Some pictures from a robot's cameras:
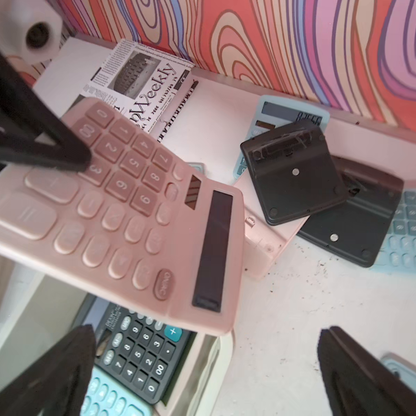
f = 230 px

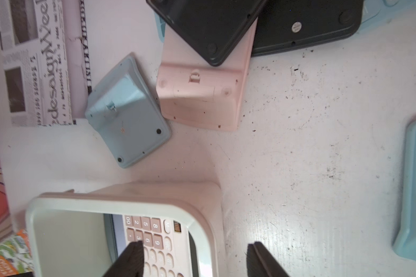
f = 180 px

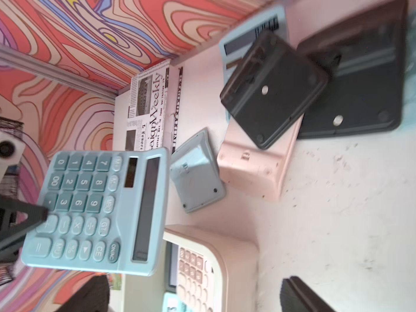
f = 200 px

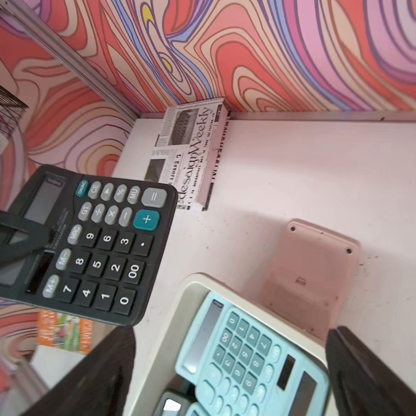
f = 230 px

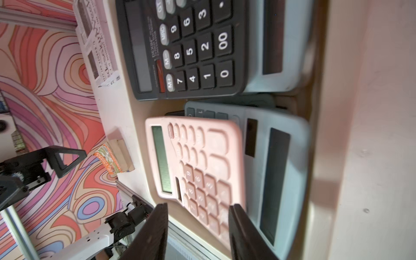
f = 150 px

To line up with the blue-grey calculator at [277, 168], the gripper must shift right.
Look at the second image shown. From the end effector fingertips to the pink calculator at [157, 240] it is 0.164 metres.
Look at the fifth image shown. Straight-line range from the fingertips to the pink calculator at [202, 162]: 0.067 metres.
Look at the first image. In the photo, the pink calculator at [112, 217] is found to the left of the gripper.
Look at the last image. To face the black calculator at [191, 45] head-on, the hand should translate 0.010 metres left and 0.093 metres up.
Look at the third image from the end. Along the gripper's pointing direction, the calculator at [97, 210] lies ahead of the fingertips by 0.105 metres.
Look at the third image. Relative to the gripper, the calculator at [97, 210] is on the left.
